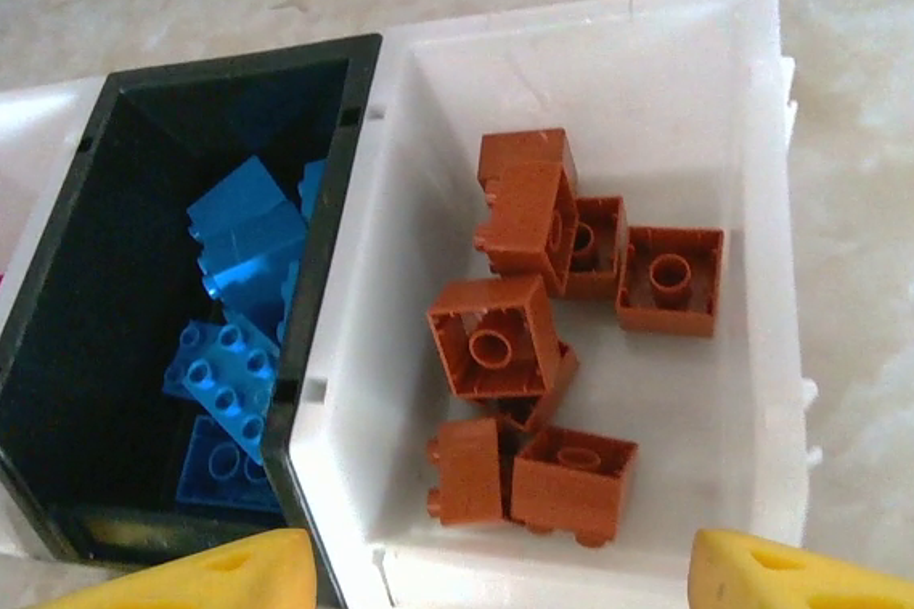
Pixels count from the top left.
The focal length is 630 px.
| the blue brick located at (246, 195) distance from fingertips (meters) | 0.217 |
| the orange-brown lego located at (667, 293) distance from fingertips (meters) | 0.131 |
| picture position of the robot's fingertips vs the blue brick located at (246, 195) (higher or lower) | lower |
